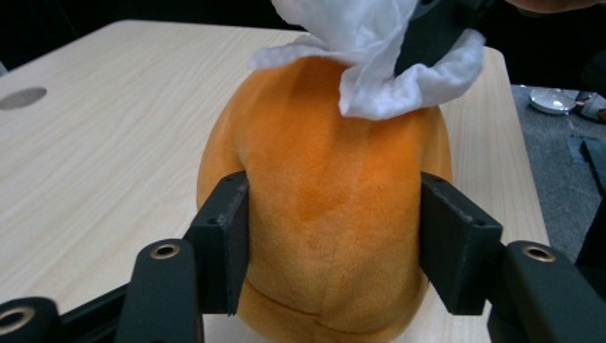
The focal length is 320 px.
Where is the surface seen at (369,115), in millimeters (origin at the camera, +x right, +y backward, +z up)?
(18, -86, 15)

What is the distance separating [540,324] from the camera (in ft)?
0.166

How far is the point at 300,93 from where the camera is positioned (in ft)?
0.291

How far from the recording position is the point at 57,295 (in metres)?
0.182

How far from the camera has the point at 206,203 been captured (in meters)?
0.078

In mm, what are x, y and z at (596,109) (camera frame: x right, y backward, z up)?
(1269, -1353, 269)

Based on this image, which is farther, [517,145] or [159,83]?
[159,83]

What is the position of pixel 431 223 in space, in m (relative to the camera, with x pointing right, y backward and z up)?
(0.035, -0.085, -0.014)

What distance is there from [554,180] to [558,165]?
96 mm

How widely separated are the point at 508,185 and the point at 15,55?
2369 millimetres

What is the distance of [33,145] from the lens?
289 millimetres

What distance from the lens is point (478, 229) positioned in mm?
69

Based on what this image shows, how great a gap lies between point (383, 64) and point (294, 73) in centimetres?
2.5

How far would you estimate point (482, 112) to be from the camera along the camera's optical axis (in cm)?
29.3

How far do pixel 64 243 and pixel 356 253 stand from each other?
0.218 meters

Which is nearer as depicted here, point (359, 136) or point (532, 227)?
point (359, 136)

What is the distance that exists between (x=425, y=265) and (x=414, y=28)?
0.065 meters

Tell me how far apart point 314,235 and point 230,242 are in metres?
0.022

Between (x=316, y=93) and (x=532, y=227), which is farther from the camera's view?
(x=532, y=227)

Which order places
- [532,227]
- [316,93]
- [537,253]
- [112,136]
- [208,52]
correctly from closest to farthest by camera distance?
1. [537,253]
2. [316,93]
3. [532,227]
4. [112,136]
5. [208,52]

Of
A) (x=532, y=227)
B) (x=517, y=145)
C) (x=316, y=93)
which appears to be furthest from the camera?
(x=517, y=145)

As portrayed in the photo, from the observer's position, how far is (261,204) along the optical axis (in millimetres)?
86

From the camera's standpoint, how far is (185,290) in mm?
55
